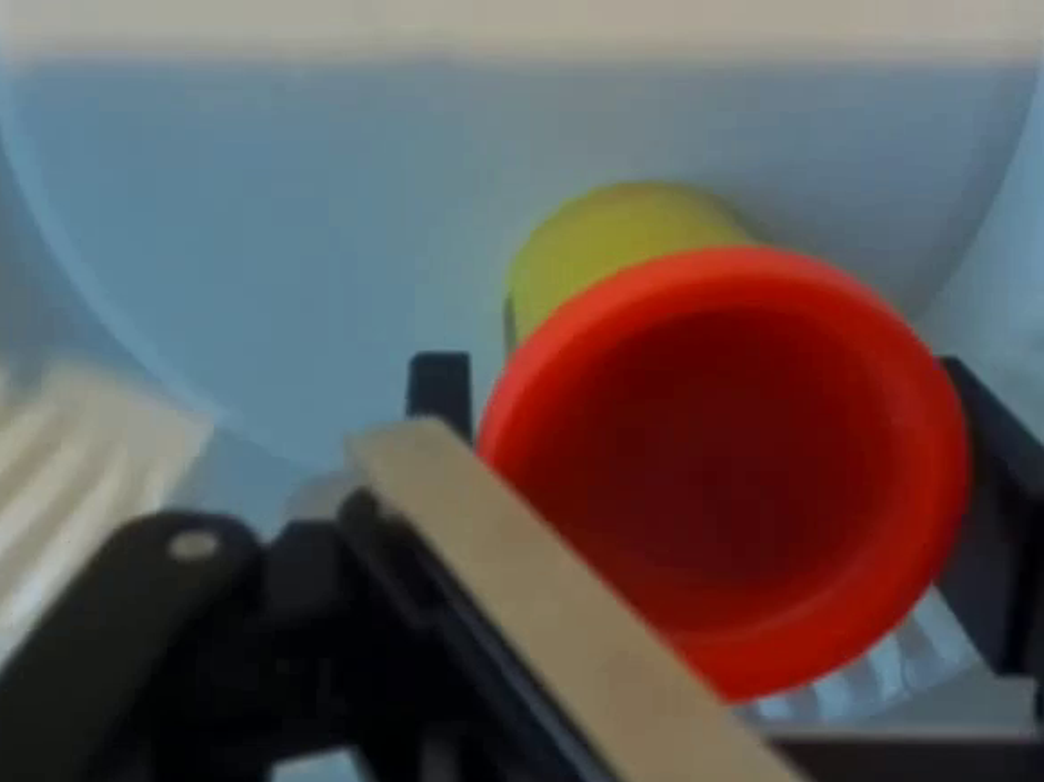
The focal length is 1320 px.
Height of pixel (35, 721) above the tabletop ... 4.0 in.
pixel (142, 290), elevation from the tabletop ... 0.0 in.
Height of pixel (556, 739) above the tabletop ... 4.1 in.
